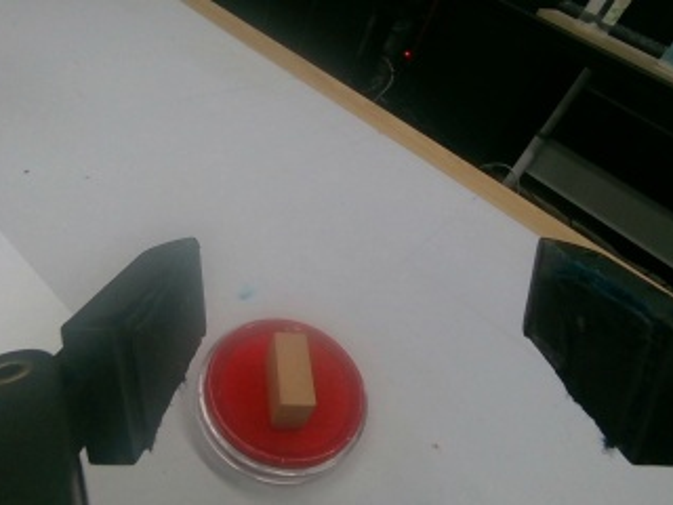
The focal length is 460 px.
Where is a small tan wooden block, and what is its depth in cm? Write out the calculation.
Pixel: (289, 362)
Endpoints: (287, 332), (294, 429)
Span in pixels = √((294 - 287)² + (429 - 332)²) = 97 px
Real span ≈ 4.1 cm
Distance = focal length × real span / span in pixels = 460 × 4.1 / 97 = 19.4 cm
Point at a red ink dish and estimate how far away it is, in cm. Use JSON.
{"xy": [282, 457], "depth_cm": 18.7}
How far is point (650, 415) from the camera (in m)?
0.068
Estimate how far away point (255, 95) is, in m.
0.445
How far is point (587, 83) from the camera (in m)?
1.395
